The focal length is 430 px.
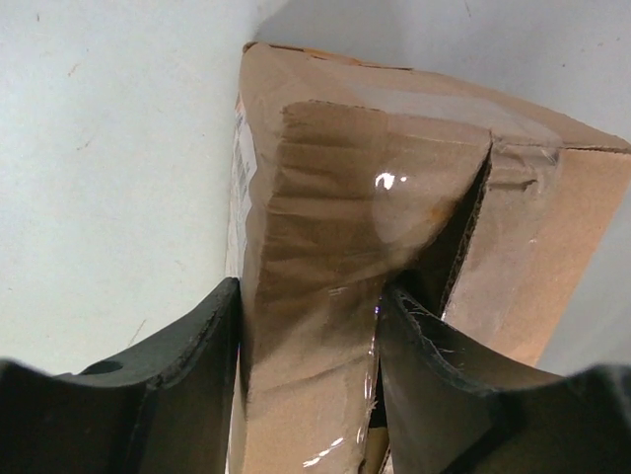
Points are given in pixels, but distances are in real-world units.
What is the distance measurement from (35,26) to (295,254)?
0.467 ft

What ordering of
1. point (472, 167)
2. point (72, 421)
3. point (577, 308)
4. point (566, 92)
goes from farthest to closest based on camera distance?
point (577, 308), point (566, 92), point (472, 167), point (72, 421)

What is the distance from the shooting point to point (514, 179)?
0.338 feet

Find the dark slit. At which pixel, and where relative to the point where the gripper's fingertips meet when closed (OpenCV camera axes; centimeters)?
[460, 223], offset (3.9, -2.1, -4.1)

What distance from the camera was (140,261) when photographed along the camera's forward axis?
21.4cm

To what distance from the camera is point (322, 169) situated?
9.0 centimetres

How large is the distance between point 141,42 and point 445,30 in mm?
150

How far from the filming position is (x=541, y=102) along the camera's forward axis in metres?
0.27

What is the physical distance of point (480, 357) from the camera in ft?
0.26

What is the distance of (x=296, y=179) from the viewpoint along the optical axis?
9.0 cm

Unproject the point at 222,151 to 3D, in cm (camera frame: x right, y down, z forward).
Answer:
(-4.5, -4.1, 20.5)

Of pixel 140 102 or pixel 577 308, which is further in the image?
pixel 577 308

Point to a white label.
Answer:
(241, 168)

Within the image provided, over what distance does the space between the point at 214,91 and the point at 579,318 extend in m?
0.40

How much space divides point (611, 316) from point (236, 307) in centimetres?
45.4

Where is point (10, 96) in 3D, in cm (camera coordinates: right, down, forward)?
(-11.9, -5.5, 16.4)

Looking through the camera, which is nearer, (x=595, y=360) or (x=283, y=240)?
(x=283, y=240)

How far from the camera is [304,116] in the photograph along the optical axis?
3.35 inches

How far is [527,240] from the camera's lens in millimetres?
114
